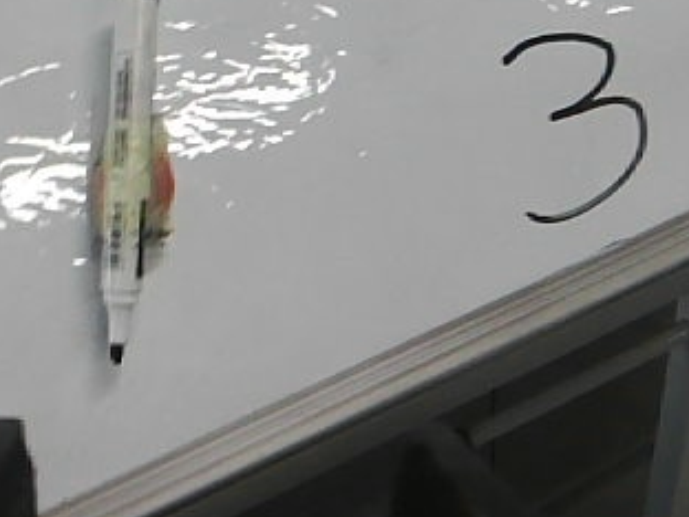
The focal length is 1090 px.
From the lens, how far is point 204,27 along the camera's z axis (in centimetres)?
39.0

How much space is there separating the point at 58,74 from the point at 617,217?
0.233 metres

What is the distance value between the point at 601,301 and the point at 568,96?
83 mm

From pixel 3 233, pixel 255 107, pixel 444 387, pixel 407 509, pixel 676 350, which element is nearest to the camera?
pixel 407 509

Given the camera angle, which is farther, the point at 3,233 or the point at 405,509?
the point at 3,233

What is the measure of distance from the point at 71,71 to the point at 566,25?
0.658 ft

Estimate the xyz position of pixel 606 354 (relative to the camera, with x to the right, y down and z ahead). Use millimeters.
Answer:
(129, 47, 570)

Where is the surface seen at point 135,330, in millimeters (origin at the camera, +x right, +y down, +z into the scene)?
(-74, 26, 386)

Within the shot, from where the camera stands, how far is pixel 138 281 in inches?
14.72

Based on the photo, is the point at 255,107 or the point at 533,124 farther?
the point at 533,124

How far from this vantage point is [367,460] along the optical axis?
0.511 meters

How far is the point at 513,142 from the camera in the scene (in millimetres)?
440

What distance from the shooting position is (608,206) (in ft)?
1.503

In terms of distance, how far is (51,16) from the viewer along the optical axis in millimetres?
365

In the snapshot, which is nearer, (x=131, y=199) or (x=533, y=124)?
(x=131, y=199)

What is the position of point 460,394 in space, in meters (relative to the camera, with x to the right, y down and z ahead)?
(0.046, 0.054, 0.454)

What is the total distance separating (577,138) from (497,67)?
1.76 inches

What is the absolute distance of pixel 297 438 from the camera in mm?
410

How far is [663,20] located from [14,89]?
26.6 cm

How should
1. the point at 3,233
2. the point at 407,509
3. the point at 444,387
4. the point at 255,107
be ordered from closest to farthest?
1. the point at 407,509
2. the point at 3,233
3. the point at 255,107
4. the point at 444,387

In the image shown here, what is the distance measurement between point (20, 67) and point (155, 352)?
11.2 cm

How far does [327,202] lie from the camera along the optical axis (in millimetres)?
412

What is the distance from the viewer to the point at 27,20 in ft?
1.187
